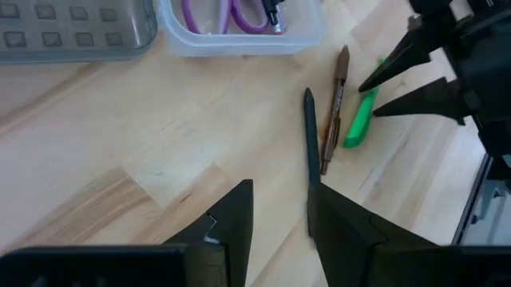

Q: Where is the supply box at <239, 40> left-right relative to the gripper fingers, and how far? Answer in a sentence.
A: To be in line with the supply box at <239, 40>, the fingertips should slide 0.023 m left.
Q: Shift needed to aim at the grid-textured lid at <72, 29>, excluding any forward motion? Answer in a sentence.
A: The end effector points straight at the grid-textured lid at <72, 29> after shifting 0.128 m left and 0.070 m up.
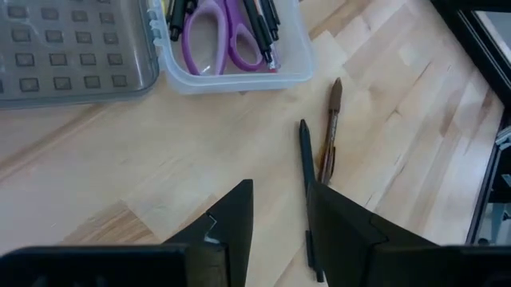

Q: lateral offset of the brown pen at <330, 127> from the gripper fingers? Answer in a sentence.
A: With respect to the gripper tips, the lateral displacement of the brown pen at <330, 127> is 0.064 m right.
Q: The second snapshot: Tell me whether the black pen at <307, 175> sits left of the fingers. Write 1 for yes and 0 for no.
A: 0
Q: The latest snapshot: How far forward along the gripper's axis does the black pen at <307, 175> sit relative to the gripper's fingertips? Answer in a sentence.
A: The fingertips would draw even with the black pen at <307, 175> after a forward move of 0.117 m.
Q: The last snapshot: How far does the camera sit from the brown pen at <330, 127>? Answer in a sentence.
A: The depth of the brown pen at <330, 127> is 0.265 m.
